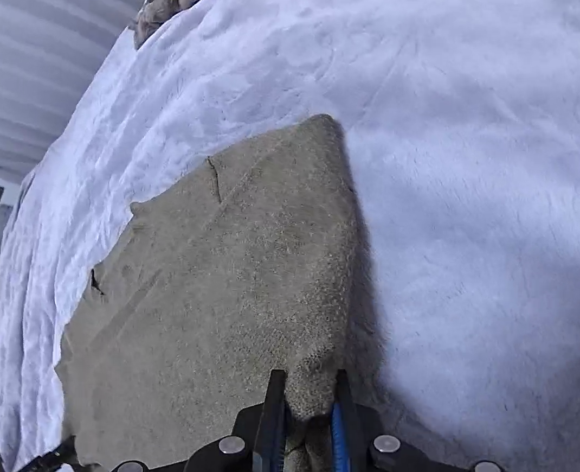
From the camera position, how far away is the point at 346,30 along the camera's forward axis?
168mm

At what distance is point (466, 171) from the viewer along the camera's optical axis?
0.112m

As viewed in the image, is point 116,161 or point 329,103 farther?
point 116,161

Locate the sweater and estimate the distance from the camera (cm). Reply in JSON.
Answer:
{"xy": [217, 295], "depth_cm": 17.3}

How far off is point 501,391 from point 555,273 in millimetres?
42

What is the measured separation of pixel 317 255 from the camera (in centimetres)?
13.7

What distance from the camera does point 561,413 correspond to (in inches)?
2.52

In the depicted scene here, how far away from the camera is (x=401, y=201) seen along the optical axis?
5.08 inches

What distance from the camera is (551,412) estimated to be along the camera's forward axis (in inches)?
2.62

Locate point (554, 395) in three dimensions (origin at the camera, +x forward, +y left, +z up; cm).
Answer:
(6.8, -8.0, -4.4)

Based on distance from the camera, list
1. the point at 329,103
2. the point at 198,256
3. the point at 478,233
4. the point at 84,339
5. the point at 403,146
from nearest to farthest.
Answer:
the point at 478,233, the point at 403,146, the point at 329,103, the point at 198,256, the point at 84,339

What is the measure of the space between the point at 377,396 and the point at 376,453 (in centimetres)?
4.6

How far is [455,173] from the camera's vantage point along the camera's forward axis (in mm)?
115

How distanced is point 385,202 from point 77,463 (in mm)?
430

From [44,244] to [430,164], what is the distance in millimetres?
953

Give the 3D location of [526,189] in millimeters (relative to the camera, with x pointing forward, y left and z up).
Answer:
(93, -80, 20)

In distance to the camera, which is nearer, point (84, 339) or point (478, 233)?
point (478, 233)

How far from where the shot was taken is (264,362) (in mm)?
139
